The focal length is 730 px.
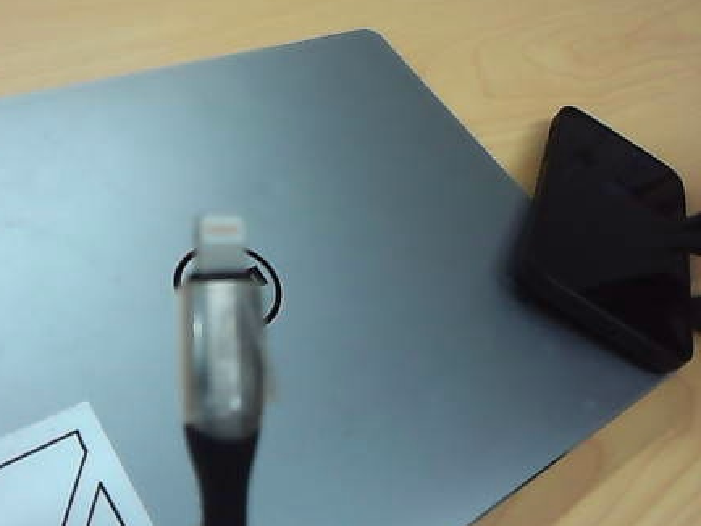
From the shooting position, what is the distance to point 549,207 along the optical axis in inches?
13.24

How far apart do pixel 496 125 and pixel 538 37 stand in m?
0.109

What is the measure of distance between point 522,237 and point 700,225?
2.95 inches

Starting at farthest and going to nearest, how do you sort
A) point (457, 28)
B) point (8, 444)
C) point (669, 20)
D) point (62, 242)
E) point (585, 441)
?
point (669, 20) > point (457, 28) > point (585, 441) > point (62, 242) > point (8, 444)

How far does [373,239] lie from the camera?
1.000 feet

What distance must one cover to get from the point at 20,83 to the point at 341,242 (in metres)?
0.161

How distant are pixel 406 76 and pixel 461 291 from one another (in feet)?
0.440

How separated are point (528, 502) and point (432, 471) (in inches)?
2.04

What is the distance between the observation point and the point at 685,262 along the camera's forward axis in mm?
358

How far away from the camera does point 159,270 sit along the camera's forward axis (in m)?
0.260

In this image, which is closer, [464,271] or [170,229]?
[170,229]

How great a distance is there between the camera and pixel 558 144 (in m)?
0.382

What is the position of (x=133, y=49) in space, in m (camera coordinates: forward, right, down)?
(0.357, -0.107, -0.105)

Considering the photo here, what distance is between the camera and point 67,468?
20.8cm

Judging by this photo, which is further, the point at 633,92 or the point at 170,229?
the point at 633,92

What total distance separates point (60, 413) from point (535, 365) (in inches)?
6.99

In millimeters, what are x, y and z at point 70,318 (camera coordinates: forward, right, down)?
(236, -92, 18)

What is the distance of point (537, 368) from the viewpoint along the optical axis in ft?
0.961

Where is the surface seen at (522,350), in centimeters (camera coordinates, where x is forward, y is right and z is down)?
(29.6, 6.8, 3.5)

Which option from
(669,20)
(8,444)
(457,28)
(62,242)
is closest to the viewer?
(8,444)

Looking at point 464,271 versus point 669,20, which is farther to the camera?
point 669,20

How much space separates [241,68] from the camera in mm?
342

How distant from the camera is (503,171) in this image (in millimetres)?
361
